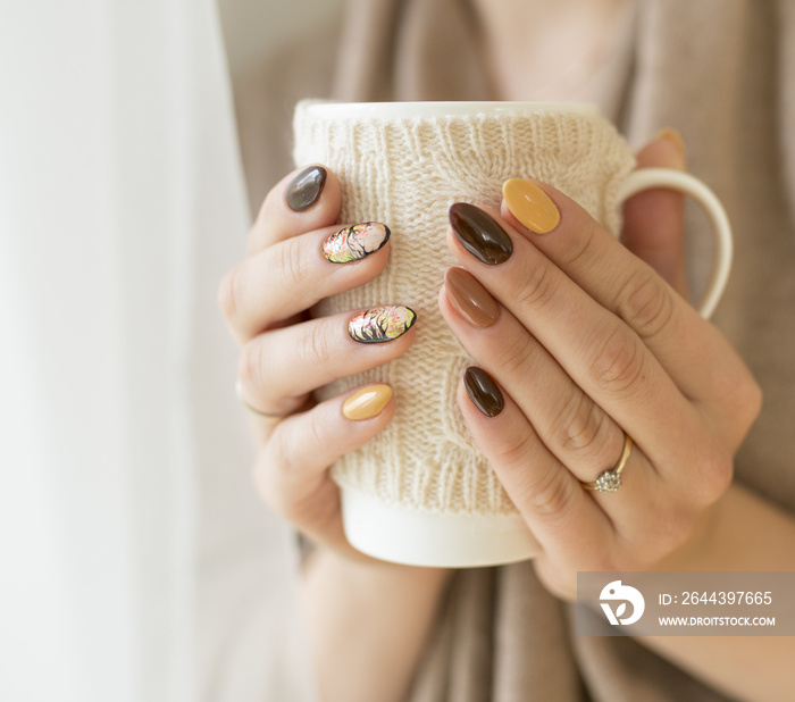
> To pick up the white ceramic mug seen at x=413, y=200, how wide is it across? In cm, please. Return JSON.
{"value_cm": 8.8}
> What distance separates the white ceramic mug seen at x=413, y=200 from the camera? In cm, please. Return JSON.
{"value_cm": 19.4}
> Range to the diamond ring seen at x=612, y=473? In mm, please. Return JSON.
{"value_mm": 224}
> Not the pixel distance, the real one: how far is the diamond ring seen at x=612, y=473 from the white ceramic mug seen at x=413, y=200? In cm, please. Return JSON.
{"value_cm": 8.7}
